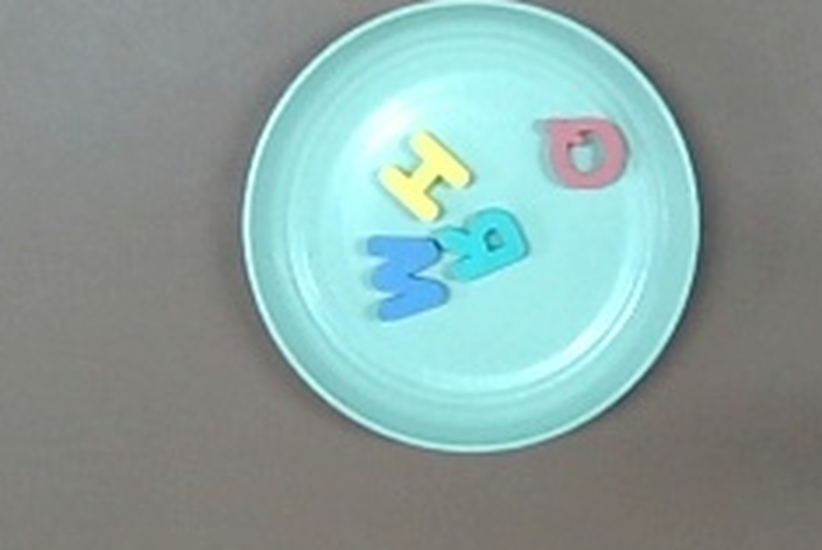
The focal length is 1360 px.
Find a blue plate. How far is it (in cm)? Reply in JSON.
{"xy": [470, 211], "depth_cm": 61.3}
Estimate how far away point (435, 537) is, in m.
0.646
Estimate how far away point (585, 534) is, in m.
0.644
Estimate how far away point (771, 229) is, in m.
0.617
